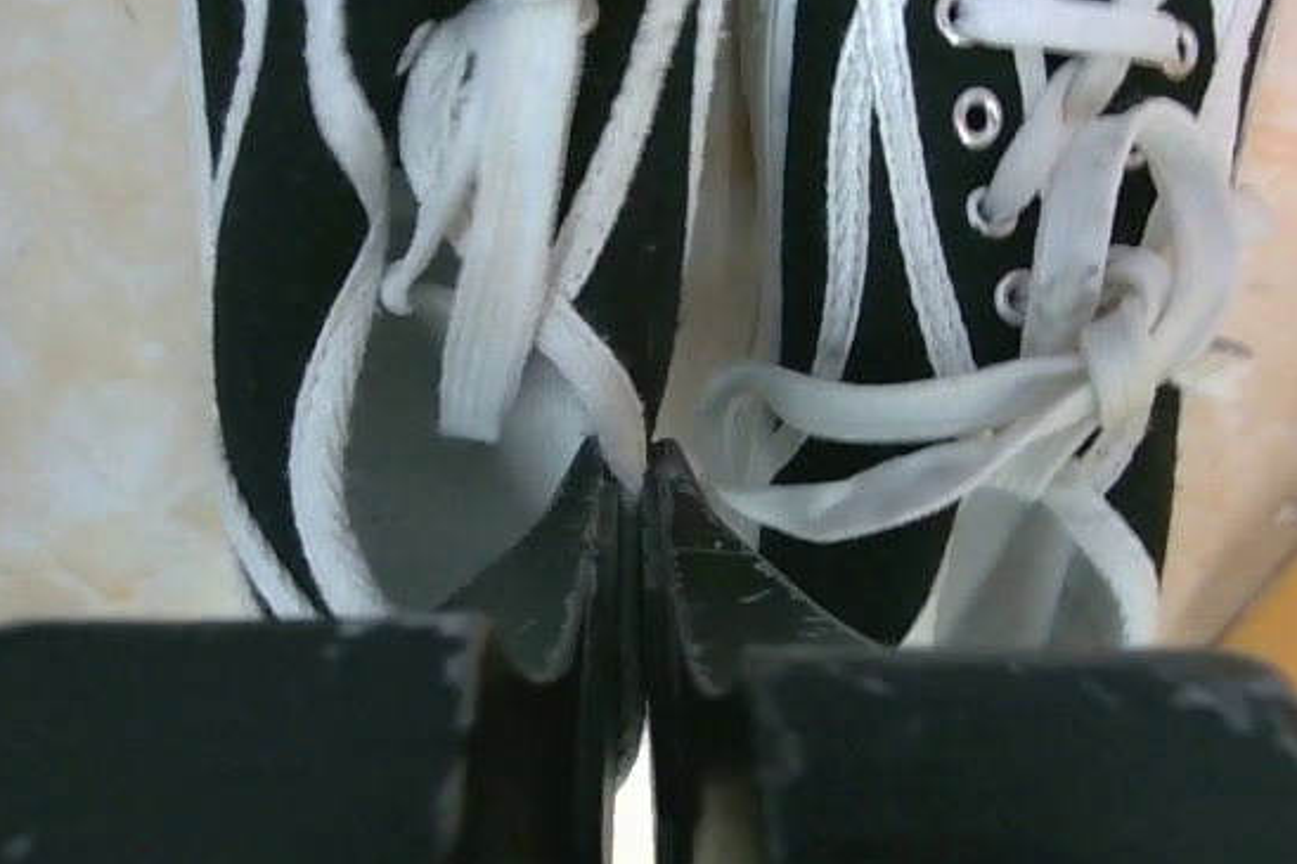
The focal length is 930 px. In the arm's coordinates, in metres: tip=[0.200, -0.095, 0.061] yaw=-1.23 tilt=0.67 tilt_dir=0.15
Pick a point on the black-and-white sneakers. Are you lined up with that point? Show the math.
Black-and-white sneakers: at (879, 84)
Where the gripper would land if it went straight down: (605, 383)
Gap right in the image ≈ 0.036 m
Gap up in the image ≈ 0.058 m
Image right, in the arm's axes = (cos(yaw), sin(yaw)) = (cos(-1.23), sin(-1.23)) = (0.334, -0.942)
Image up, in the arm's axes = (-sin(yaw), cos(yaw)) = (0.942, 0.334)
Move = gap right × image right + gap up × image up = 0.036 × (0.334, -0.942) + 0.058 × (0.942, 0.334) = (0.067, -0.015) m
Target = tip + move = (0.200, -0.095) + (0.067, -0.015) = (0.267, -0.110) m
Distance to move = √(0.067² + (-0.015)²) = 0.069 m
Lined up (within 0.02 m)? 0.069 ≥ 0.02, so no
